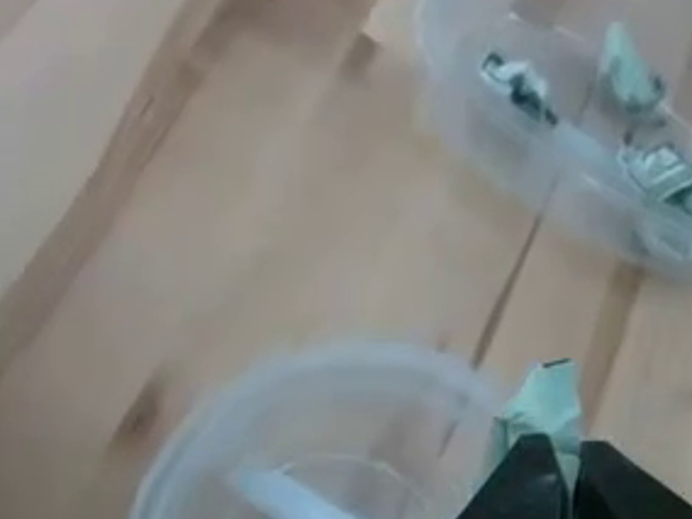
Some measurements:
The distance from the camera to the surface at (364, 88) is 11.3 in.
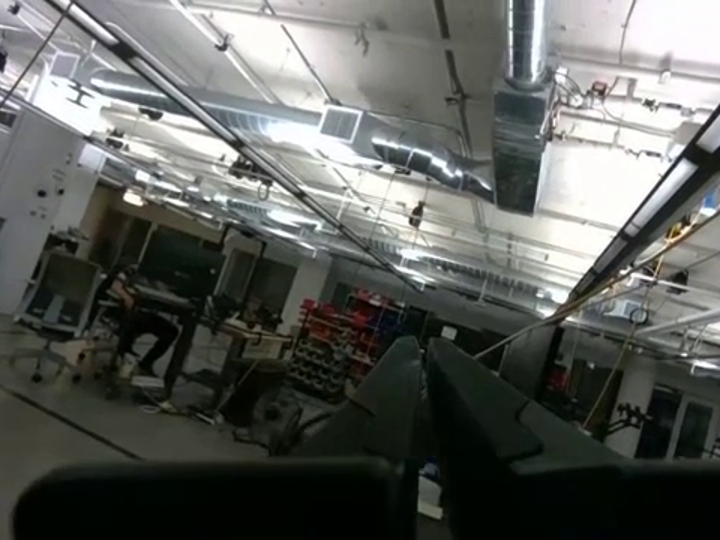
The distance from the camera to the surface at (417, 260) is 194.6 in.
